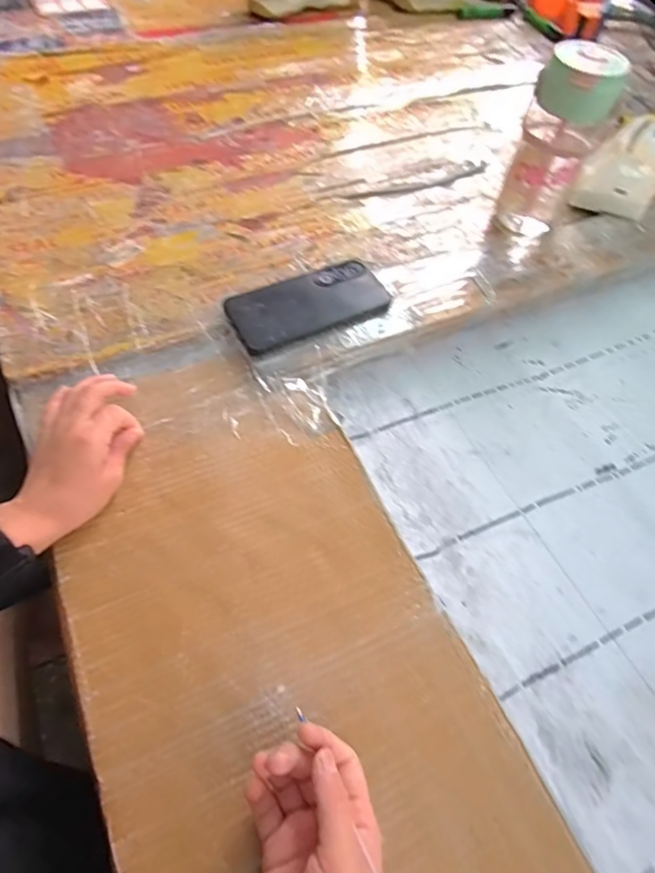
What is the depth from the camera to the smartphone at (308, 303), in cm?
52.7
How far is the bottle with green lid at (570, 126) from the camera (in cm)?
58.3
